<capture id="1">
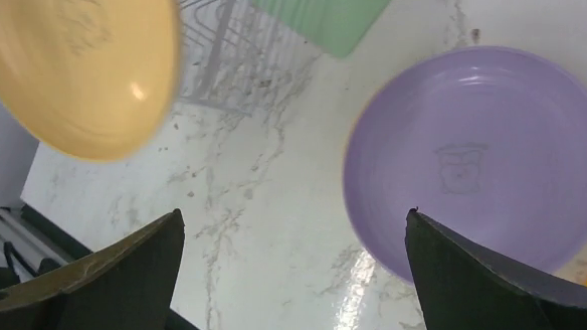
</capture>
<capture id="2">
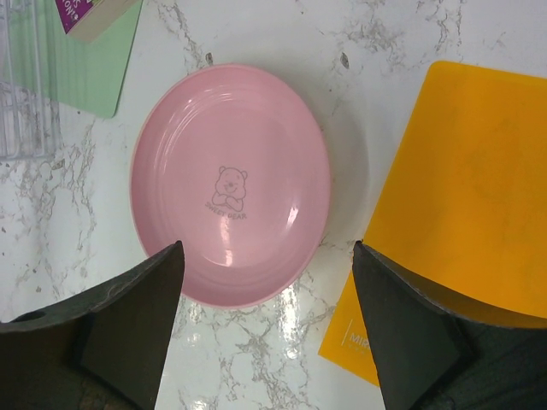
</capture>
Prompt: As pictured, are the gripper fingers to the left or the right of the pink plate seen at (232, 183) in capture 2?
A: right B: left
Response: A: right

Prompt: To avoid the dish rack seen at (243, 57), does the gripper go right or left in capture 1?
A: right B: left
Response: A: right

